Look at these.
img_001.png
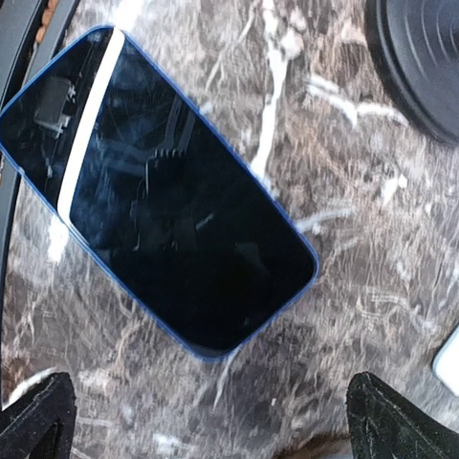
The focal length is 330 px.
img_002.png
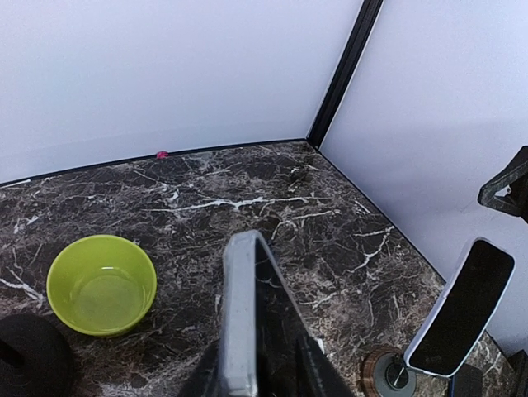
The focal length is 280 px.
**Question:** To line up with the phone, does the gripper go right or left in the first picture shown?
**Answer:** left

